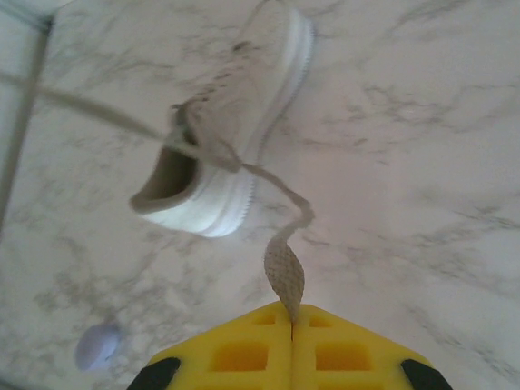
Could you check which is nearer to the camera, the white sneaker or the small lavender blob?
white sneaker
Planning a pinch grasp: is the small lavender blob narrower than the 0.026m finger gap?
No
